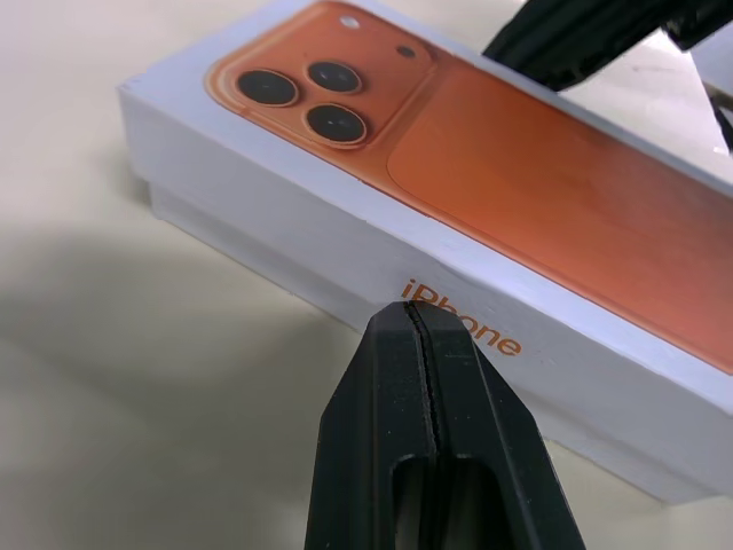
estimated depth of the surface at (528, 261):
0.093 m
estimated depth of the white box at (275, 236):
0.105 m
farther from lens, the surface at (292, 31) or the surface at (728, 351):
the surface at (292, 31)
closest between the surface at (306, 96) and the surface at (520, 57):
the surface at (306, 96)
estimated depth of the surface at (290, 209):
0.097 m
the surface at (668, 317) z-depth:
0.093 m
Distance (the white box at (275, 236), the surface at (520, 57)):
0.113 m
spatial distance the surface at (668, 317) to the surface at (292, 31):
0.117 m
